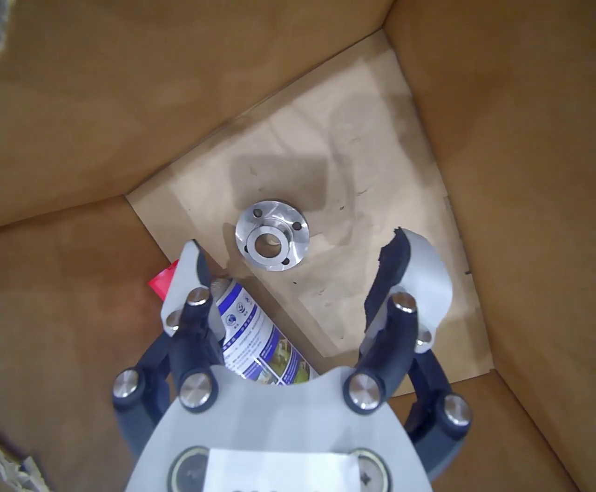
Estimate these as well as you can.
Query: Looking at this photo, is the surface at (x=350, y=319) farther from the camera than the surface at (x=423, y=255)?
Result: yes
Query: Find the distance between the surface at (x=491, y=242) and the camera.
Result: approx. 11.7 cm
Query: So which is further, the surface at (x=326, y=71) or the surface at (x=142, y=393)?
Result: the surface at (x=326, y=71)
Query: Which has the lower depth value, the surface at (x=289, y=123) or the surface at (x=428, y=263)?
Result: the surface at (x=428, y=263)
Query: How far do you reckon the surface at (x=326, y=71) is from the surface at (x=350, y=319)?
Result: approx. 18.2 cm
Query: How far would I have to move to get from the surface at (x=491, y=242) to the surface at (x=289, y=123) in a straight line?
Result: approx. 13.9 cm
